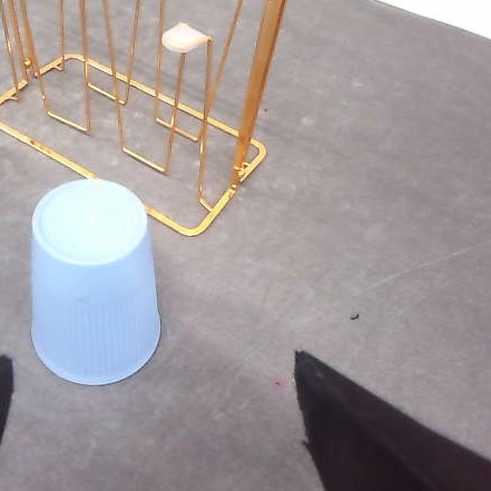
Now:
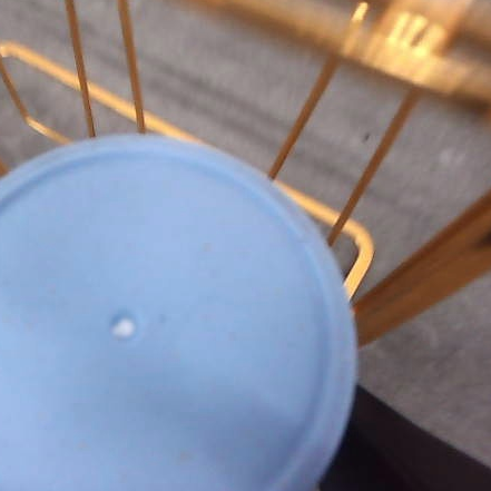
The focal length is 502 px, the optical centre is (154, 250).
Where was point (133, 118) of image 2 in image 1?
[144, 91]
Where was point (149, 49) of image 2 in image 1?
[154, 65]
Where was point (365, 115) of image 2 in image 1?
[266, 102]
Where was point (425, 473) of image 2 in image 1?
on the gripper
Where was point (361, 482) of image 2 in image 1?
on the gripper
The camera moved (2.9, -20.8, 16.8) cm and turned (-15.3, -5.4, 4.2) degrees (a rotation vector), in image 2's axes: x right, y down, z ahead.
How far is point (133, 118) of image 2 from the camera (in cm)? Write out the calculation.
Same point in image 1: (144, 91)
Lens distortion: small
With the camera's turn undone = (144, 91) rotated by (15.3, 5.4, -4.2) degrees = (175, -75)
Parallax in y = -75 - 118 = -193 px
Pixels from centre = -75 - 250 = -325 px
Depth = (focal length * move down - pixels from centre * move ahead) / parallax = (502 * (-20.8) - (-325) * 16.8) / (-193) = (-10441.6 - (-5460)) / (-193) = -4981.6 / (-193) = 25.8 cm
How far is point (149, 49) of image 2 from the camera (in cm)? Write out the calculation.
Same point in image 1: (154, 65)
Lens distortion: small
With the camera's turn undone = (154, 65) rotated by (15.3, 5.4, -4.2) degrees = (184, -111)
Parallax in y = -111 - 49 = -160 px
Pixels from centre = -111 - 250 = -361 px
Depth = (focal length * move down - pixels from centre * move ahead) / parallax = (502 * (-20.8) - (-361) * 16.8) / (-160) = (-10441.6 - (-6064.8)) / (-160) = -4376.8 / (-160) = 27.4 cm
